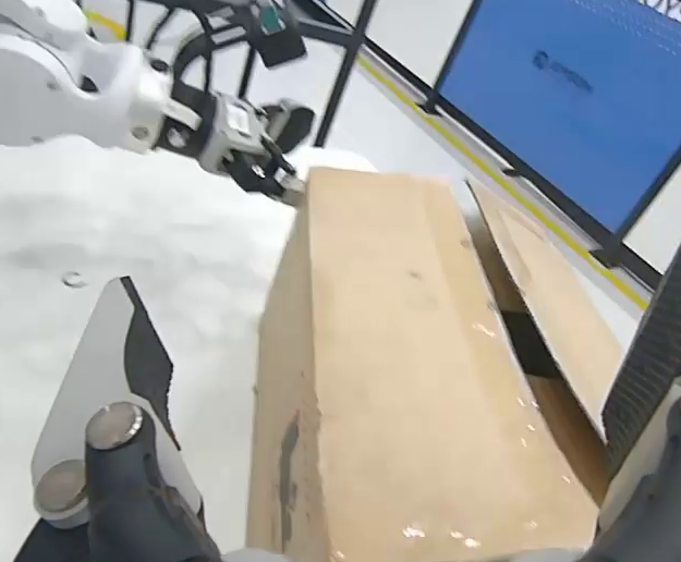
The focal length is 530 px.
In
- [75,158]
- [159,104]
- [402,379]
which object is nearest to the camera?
[402,379]

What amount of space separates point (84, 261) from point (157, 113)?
18.4cm

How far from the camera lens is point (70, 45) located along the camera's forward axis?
0.36 meters

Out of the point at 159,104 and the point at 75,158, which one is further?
the point at 75,158

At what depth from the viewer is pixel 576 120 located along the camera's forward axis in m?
2.46

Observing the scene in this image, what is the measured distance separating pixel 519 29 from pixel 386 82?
0.87 metres

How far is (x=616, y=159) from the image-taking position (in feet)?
7.65

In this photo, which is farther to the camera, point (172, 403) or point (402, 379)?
point (172, 403)

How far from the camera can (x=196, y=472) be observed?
0.40 meters

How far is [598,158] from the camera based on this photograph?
2400 mm

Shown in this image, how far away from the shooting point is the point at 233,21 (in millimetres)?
386

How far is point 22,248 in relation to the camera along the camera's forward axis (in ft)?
1.63

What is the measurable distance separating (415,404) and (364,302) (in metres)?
0.07

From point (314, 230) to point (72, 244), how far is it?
0.28 m

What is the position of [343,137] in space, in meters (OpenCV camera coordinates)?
(-0.021, -0.588, 2.324)

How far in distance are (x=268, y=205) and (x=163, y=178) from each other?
0.12 metres

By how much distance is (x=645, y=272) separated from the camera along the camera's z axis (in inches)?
90.65

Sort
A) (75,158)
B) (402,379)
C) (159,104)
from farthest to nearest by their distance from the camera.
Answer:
(75,158), (159,104), (402,379)

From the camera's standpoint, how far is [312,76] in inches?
107.14

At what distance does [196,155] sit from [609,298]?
205.0 cm

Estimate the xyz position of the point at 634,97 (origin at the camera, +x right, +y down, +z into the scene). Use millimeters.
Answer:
(1315, -800, 2217)

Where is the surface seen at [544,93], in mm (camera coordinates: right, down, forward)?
(1013, -926, 2579)

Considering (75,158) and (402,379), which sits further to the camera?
(75,158)
